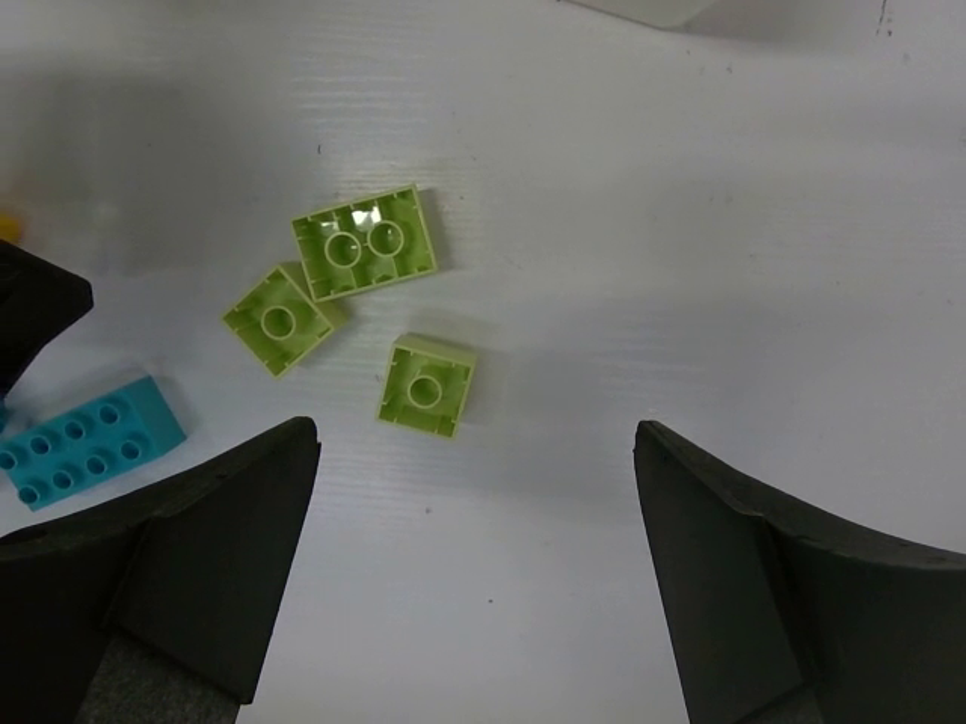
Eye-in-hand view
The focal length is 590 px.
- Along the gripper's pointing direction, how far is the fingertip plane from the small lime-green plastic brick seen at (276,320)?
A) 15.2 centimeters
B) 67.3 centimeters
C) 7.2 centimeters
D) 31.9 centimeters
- C
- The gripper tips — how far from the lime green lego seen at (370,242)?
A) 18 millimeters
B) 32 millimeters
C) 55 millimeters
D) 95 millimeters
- D
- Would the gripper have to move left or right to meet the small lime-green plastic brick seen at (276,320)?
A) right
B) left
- B
